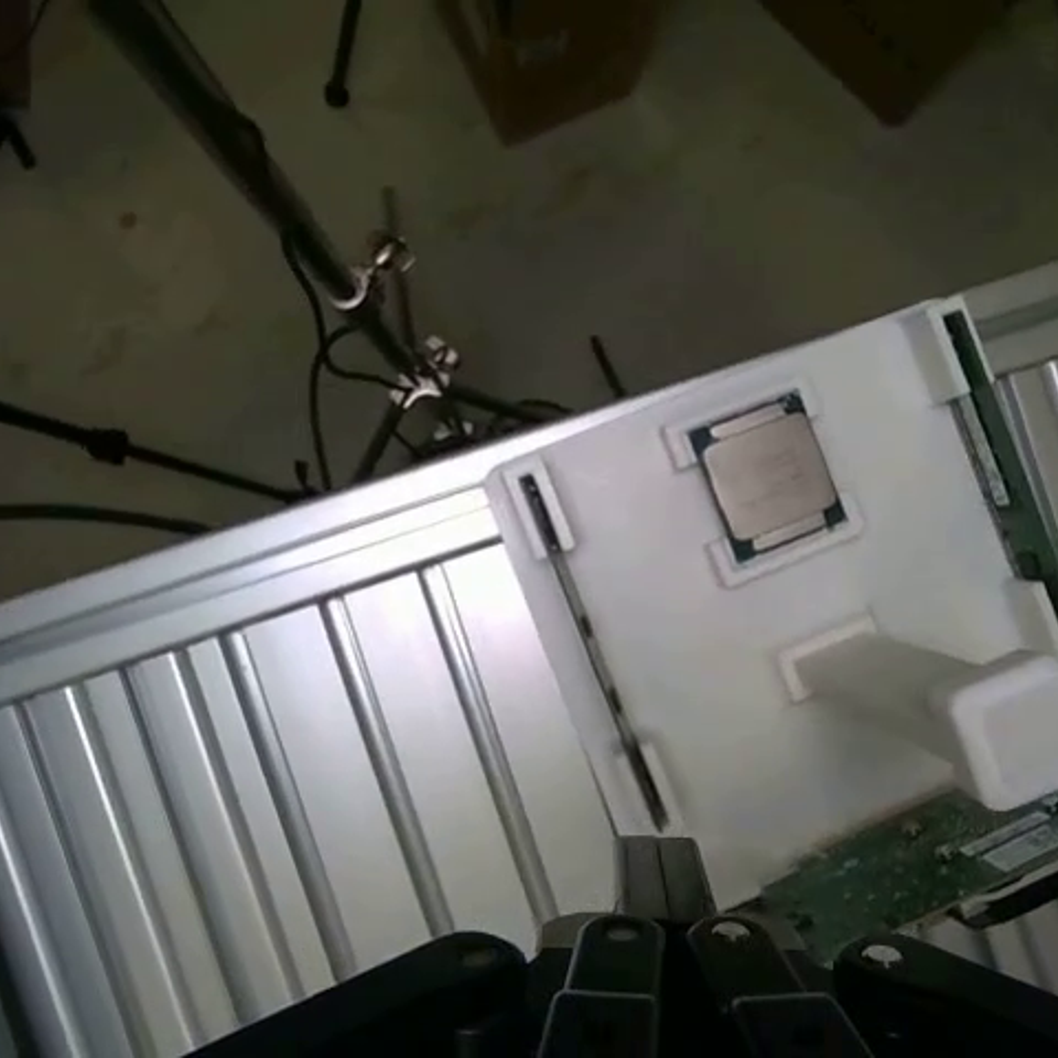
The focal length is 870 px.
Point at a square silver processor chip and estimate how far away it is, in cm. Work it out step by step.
Pixel: (763, 461)
Edge pixels: (745, 415), (792, 538)
Apparent span = √((792 - 745)² + (538 - 415)²) = 132 px
Real span ≈ 4.9 cm
Distance from the camera = focal length × real span / apparent span = 870 × 4.9 / 132 = 32.3 cm
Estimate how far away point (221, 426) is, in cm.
114.0
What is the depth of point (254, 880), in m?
0.326
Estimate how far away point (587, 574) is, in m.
0.326
